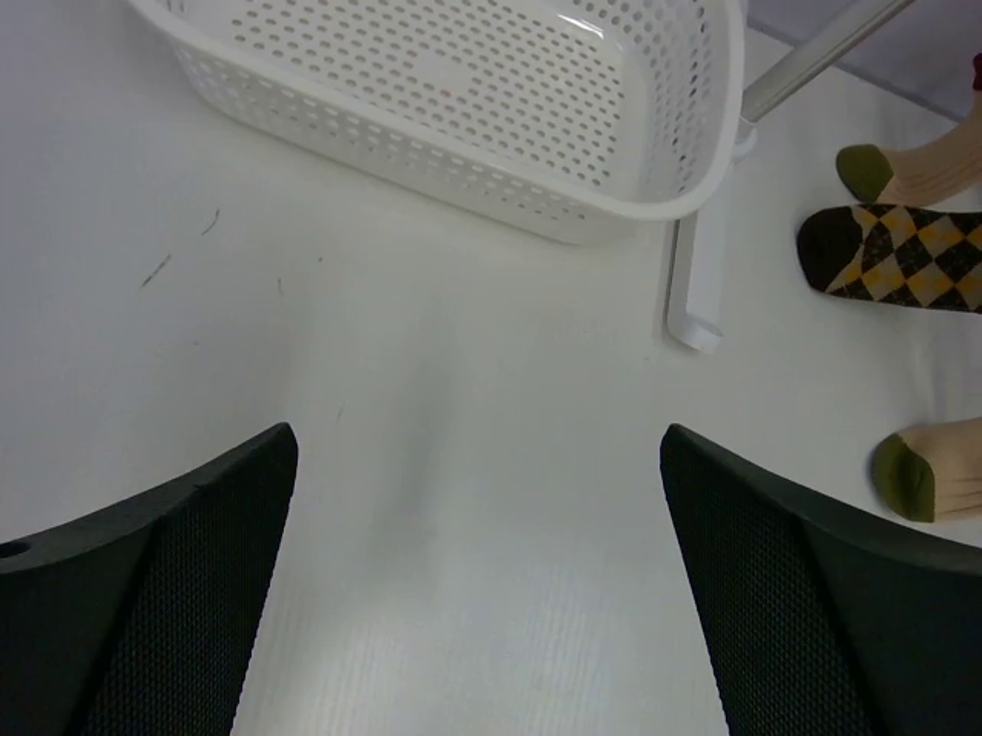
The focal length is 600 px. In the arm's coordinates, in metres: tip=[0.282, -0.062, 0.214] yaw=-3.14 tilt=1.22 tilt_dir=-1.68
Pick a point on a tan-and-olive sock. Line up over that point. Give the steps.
Tan-and-olive sock: at (925, 466)
Going straight down, the gripper lands at: (377, 516)
Offset right in the picture ≈ 0.380 m
Offset up in the picture ≈ 0.039 m
Picture right, in the arm's axes = (cos(yaw), sin(yaw)) = (cos(-3.14), sin(-3.14)) = (-1.000, -0.002)
Picture up, in the arm's axes = (-sin(yaw), cos(yaw)) = (0.002, -1.000)
Move = offset right × picture right + offset up × picture up = 0.380 × (-1.000, -0.002) + 0.039 × (0.002, -1.000) = (-0.380, -0.040) m
Goal = tip + move = (0.282, -0.062) + (-0.380, -0.040) = (-0.098, -0.102) m
Distance to move = √((-0.380)² + (-0.040)²) = 0.382 m
Lined up to begin with (within 0.02 m)? 0.382 ≥ 0.02, so no
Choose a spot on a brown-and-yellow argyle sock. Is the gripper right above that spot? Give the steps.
Brown-and-yellow argyle sock: at (909, 256)
Going straight down, the gripper lands at: (377, 516)
Offset right in the picture ≈ 0.370 m
Offset up in the picture ≈ 0.188 m
Picture right, in the arm's axes = (cos(yaw), sin(yaw)) = (cos(-3.14), sin(-3.14)) = (-1.000, -0.002)
Picture up, in the arm's axes = (-sin(yaw), cos(yaw)) = (0.002, -1.000)
Move = offset right × picture right + offset up × picture up = 0.370 × (-1.000, -0.002) + 0.188 × (0.002, -1.000) = (-0.370, -0.189) m
Goal = tip + move = (0.282, -0.062) + (-0.370, -0.189) = (-0.088, -0.251) m
Distance to move = √((-0.370)² + (-0.189)²) = 0.415 m
Lined up (within 0.02 m)? 0.415 ≥ 0.02, so no
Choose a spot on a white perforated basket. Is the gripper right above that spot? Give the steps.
White perforated basket: at (571, 121)
Going straight down, the gripper lands at: (377, 516)
Offset right in the picture ≈ 0.122 m
Offset up in the picture ≈ 0.281 m
Picture right, in the arm's axes = (cos(yaw), sin(yaw)) = (cos(-3.14), sin(-3.14)) = (-1.000, -0.002)
Picture up, in the arm's axes = (-sin(yaw), cos(yaw)) = (0.002, -1.000)
Move = offset right × picture right + offset up × picture up = 0.122 × (-1.000, -0.002) + 0.281 × (0.002, -1.000) = (-0.121, -0.281) m
Goal = tip + move = (0.282, -0.062) + (-0.121, -0.281) = (0.161, -0.343) m
Distance to move = √((-0.121)² + (-0.281)²) = 0.306 m
Lined up (within 0.02 m)? 0.306 ≥ 0.02, so no
